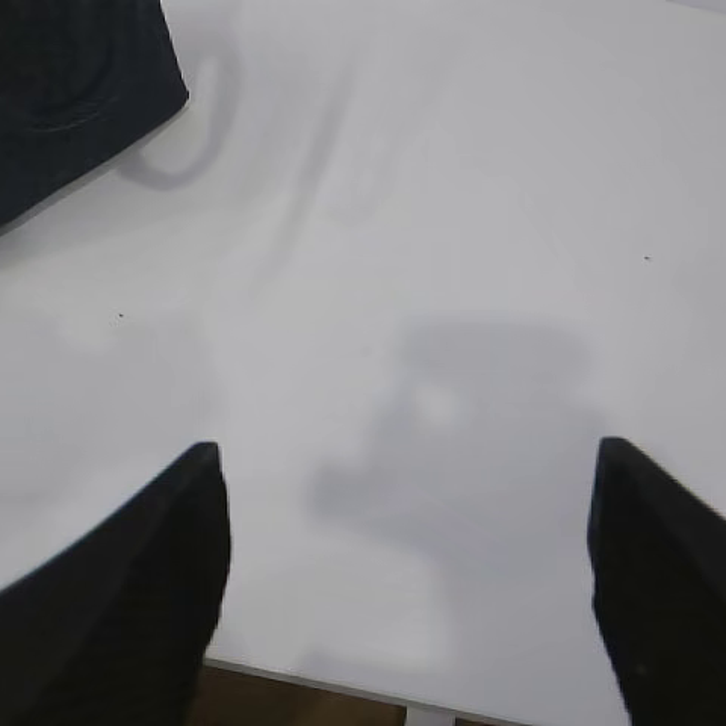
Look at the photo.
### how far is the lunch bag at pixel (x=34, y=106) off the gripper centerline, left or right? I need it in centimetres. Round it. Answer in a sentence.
With respect to the gripper tips, the lateral displacement of the lunch bag at pixel (x=34, y=106) is 17 cm left.

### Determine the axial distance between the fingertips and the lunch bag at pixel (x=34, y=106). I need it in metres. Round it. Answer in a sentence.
Depth-wise, along the approach, the lunch bag at pixel (x=34, y=106) lies in front of the fingers by 0.27 m.

